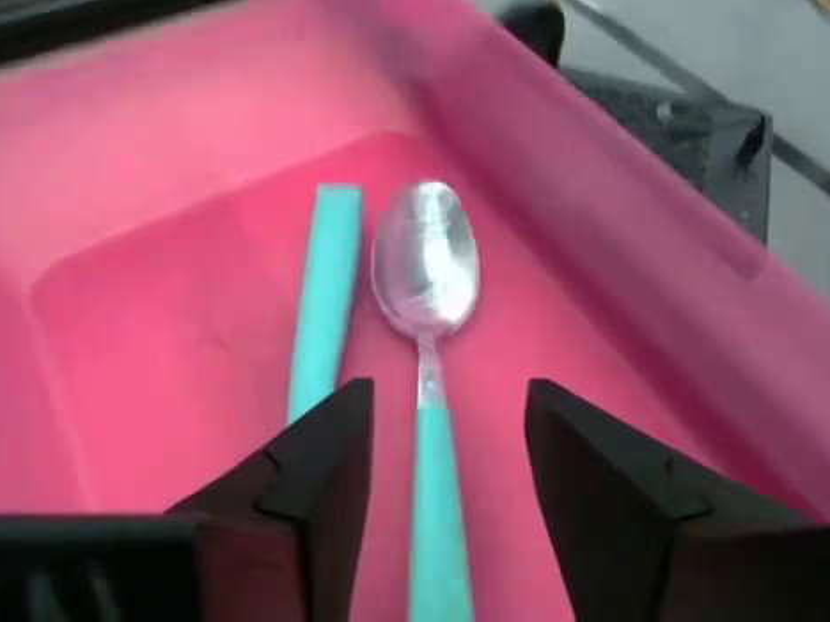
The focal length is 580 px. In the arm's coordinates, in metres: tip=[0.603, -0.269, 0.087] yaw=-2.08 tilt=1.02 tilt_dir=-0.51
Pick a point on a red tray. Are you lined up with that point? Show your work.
Red tray: pixel (89, 233)
Where the gripper would land if lowered straight down: (437, 511)
Error right in the image ≈ -0.127 m
Error up in the image ≈ 0.101 m
Image right, in the arm's axes = (cos(yaw), sin(yaw)) = (cos(-2.08), sin(-2.08)) = (-0.487, -0.873)
Image up, in the arm's axes = (-sin(yaw), cos(yaw)) = (0.873, -0.487)
Move = error right * image right + error up * image up = -0.127 * (-0.487, -0.873) + 0.101 * (0.873, -0.487) = (0.150, 0.062) m
Goal = tip + move = (0.603, -0.269) + (0.150, 0.062) = (0.753, -0.207) m
Distance to move = sqrt(0.150^2 + 0.062^2) = 0.162 m
Lined up (within 0.02 m)? 0.162 >= 0.02, so no
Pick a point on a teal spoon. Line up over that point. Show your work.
Teal spoon: pixel (431, 357)
Where the gripper would land if lowered straight down: (437, 511)
Error right in the image ≈ 0.000 m
Error up in the image ≈ 0.051 m
Image right, in the arm's axes = (cos(yaw), sin(yaw)) = (cos(-2.08), sin(-2.08)) = (-0.487, -0.873)
Image up, in the arm's axes = (-sin(yaw), cos(yaw)) = (0.873, -0.487)
Move = error right * image right + error up * image up = 0.000 * (-0.487, -0.873) + 0.051 * (0.873, -0.487) = (0.045, -0.025) m
Goal = tip + move = (0.603, -0.269) + (0.045, -0.025) = (0.648, -0.294) m
Distance to move = sqrt(0.045^2 + (-0.025)^2) = 0.051 m
Lined up before the move (within 0.02 m)? 0.051 >= 0.02, so no
